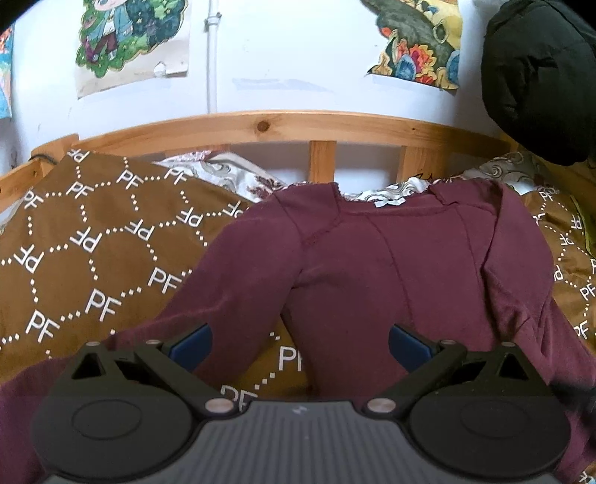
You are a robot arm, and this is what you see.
What's the z-distance of the brown bedspread near (93, 242) from the camera? No need to be exact. Write numbers in words. -> Twenty-three centimetres.
Camera distance of the pine headboard near (291, 125)? No need to be exact. Write numbers in words. -> Forty-three centimetres.
Estimate the distance that separates the spot at (517, 226) and the brown bedspread near (93, 242). No need to be exact. Write numbers in words. -> Fifty-four centimetres.
Work out how far the spot at (517, 226) is from the camera's viewpoint. No need to be exact. Write numbers in words. -> Thirty-one centimetres.
